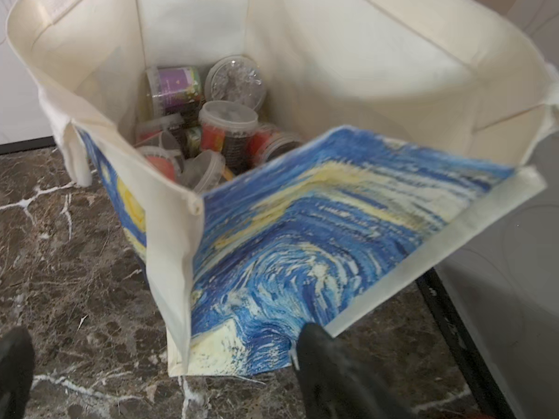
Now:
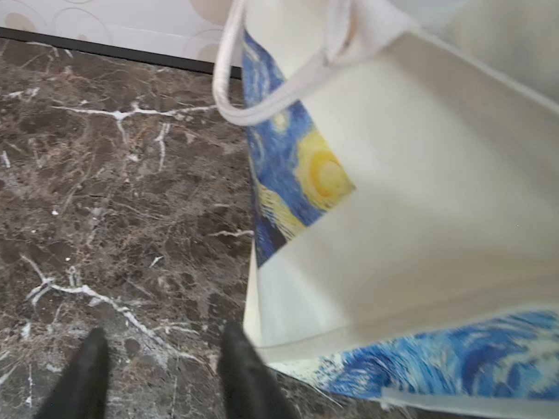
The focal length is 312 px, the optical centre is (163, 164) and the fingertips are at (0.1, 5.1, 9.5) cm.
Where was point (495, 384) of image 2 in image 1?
[325, 312]
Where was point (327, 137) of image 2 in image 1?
[122, 179]
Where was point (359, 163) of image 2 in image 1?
[137, 192]
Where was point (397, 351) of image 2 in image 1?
[272, 316]
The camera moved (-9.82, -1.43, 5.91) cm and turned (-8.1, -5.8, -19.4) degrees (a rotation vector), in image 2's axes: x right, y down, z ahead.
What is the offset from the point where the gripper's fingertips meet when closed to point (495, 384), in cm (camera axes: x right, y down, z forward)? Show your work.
Same point in image 1: (325, 312)
Lens distortion: small
With the camera's turn undone = (325, 312) rotated by (8.1, 5.8, 19.4) degrees = (303, 316)
Shift in x = 303 - 495 = -192 px
Pixels from centre = 303 - 163 = 140 px
Depth = (focal length × move right - pixels from centre × move ahead) / shift = (312 × (-9.82) - 140 × 5.91) / (-192) = (-3063.84 - 827.4) / (-192) = -3891.24 / (-192) = 20.3 cm
Right of the camera ≈ 21.7 cm
Down from the camera ≈ 13.5 cm
Offset = (right, down, depth) - fingertips = (21.7, 13.5, 20.3) - (0.1, 5.1, 9.5) = (21.6, 8.4, 10.8) cm
Between the fingers? no
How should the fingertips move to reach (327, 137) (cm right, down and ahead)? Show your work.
Same point in image 1: (122, 179)
Lens distortion: small
With the camera's turn undone = (122, 179) rotated by (8.1, 5.8, 19.4) degrees = (158, 126)
Shift in x = 158 - 327 = -169 px
Pixels from centre = 158 - 163 = -5 px
Depth = (focal length × move right - pixels from centre × move ahead) / shift = (312 × (-9.82) - (-5) × 5.91) / (-169) = (-3063.84 - (-29.55)) / (-169) = -3034.29 / (-169) = 18.0 cm
Right of the camera ≈ 9.5 cm
Down from the camera ≈ -1.4 cm
Offset = (right, down, depth) - fingertips = (9.5, -1.4, 18.0) - (0.1, 5.1, 9.5) = (9.4, -6.5, 8.5) cm
Between the fingers? no
